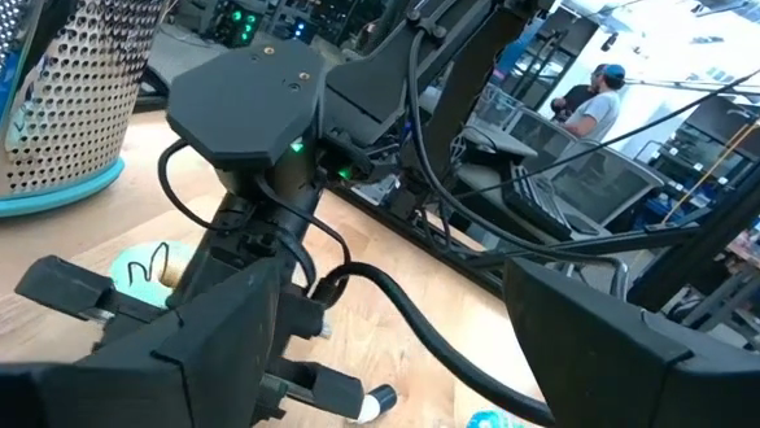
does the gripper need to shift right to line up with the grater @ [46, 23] No.
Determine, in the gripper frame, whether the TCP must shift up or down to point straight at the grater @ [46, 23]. up
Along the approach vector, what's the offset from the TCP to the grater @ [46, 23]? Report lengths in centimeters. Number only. 16.6
